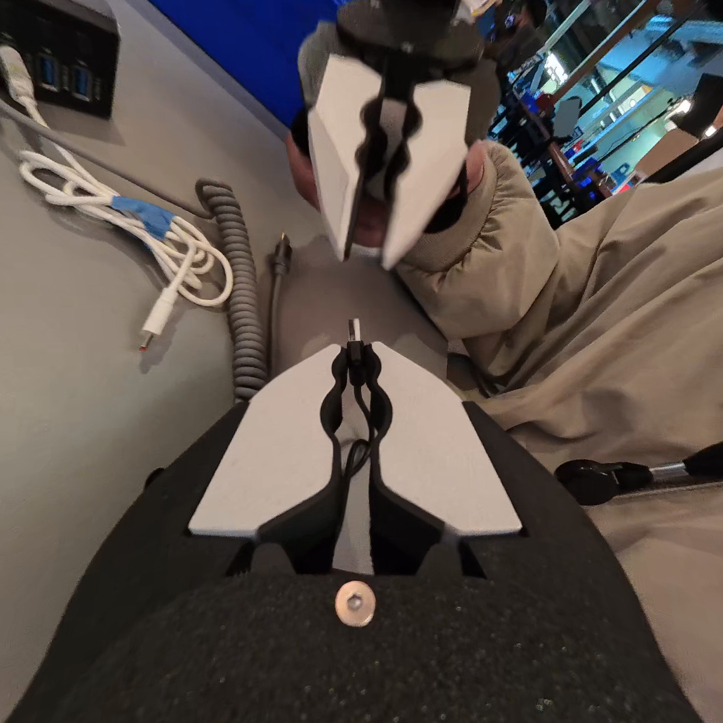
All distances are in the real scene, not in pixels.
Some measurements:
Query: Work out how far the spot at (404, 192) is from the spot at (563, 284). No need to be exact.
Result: Estimated: 30 centimeters.
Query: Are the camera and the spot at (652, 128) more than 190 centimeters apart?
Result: Yes
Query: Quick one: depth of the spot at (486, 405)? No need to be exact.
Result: Approximately 32 centimeters.
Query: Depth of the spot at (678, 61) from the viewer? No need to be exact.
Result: 461 centimeters.
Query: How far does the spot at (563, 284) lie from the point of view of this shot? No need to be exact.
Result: Roughly 35 centimeters.
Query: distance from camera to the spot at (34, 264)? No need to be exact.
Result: 14 centimeters from the camera.
